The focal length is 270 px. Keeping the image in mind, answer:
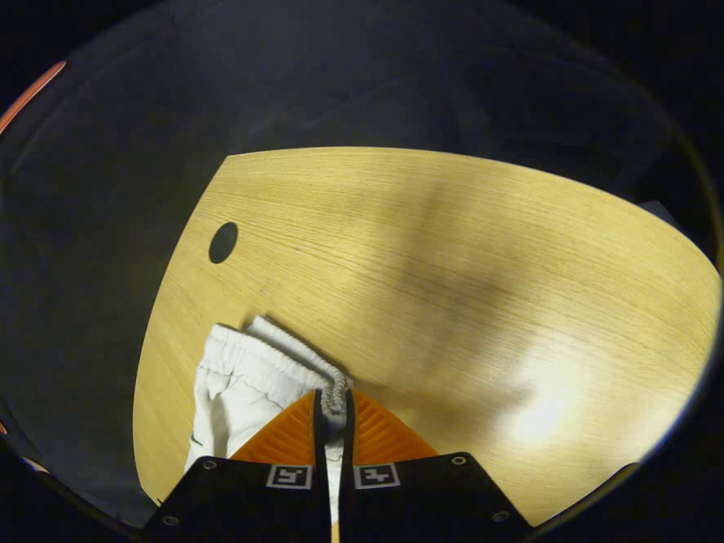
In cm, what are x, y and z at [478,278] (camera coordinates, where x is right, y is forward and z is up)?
(7.2, 15.0, -0.4)

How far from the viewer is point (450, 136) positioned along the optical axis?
0.46 metres

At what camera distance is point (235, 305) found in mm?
238

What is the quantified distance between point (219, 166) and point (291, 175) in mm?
224

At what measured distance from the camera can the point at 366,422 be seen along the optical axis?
100mm

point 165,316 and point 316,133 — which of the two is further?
point 316,133

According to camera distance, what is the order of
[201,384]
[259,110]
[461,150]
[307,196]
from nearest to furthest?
1. [201,384]
2. [307,196]
3. [259,110]
4. [461,150]

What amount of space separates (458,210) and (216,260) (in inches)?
10.58

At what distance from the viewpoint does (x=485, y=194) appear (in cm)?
16.6

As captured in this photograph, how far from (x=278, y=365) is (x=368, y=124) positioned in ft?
1.61

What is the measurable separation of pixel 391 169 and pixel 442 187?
52 millimetres

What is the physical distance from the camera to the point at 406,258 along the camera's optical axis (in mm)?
176

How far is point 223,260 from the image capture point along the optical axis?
0.28 m

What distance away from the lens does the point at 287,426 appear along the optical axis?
3.63 inches

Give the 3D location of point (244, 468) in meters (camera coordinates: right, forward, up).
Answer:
(-0.034, 0.054, -0.071)

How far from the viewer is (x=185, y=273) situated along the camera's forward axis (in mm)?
313
